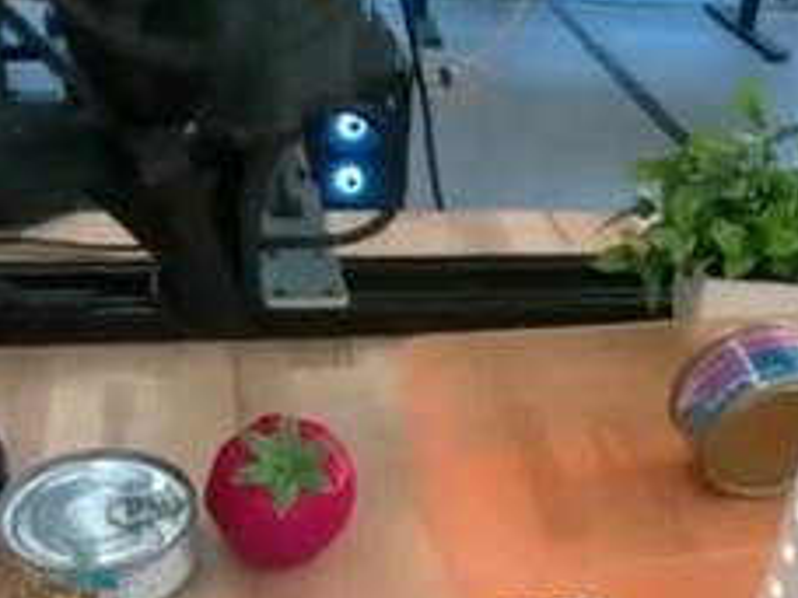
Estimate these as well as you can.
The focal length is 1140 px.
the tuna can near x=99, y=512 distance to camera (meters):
0.49
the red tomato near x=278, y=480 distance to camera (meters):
0.49
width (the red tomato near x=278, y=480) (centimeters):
7
